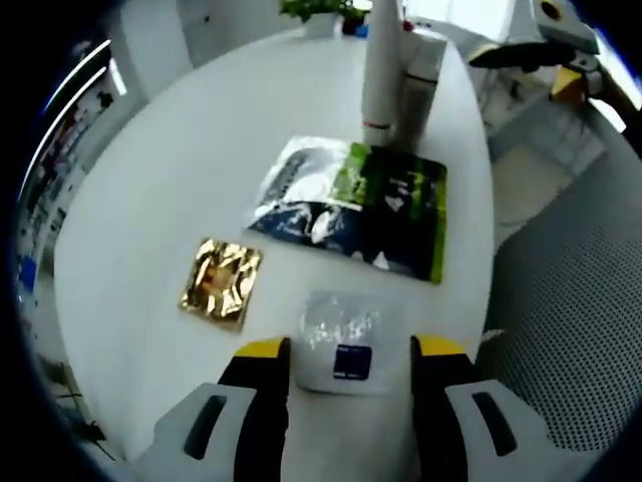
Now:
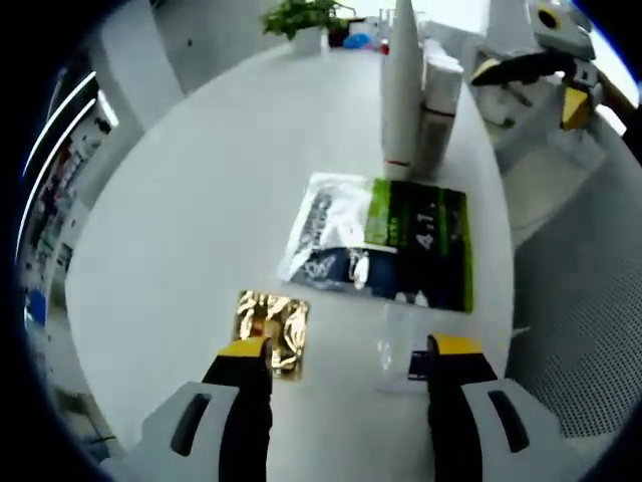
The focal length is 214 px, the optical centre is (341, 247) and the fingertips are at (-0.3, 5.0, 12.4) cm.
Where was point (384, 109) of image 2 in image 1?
[365, 72]
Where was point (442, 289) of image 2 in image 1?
[407, 254]
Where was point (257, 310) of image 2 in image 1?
[213, 257]
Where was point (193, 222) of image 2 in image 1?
[175, 176]
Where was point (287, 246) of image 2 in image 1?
[253, 198]
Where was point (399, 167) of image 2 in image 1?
[377, 131]
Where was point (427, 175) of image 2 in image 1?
[407, 144]
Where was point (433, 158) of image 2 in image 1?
[414, 127]
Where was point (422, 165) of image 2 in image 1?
[402, 133]
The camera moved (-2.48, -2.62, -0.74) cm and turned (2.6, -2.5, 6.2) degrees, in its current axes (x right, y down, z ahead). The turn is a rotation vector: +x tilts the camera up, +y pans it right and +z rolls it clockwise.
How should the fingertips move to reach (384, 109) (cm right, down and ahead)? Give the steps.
Match in image 1: (365, 72)
Lens distortion: too large to triangulate
Depth ~ 13.6 cm
Right of the camera ~ 3.3 cm
Down from the camera ~ -10.5 cm
Offset = (right, down, depth) - fingertips = (3.3, -10.5, 13.6) - (-0.3, 5.0, 12.4) = (3.6, -15.5, 1.2) cm
Between the fingers? no
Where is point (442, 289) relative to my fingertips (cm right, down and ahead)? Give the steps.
Match in image 1: (407, 254)
Lens distortion: too large to triangulate
Depth ~ 15.1 cm
Right of the camera ~ 7.8 cm
Down from the camera ~ 3.3 cm
Offset = (right, down, depth) - fingertips = (7.8, 3.3, 15.1) - (-0.3, 5.0, 12.4) = (8.1, -1.7, 2.7) cm
Between the fingers? no
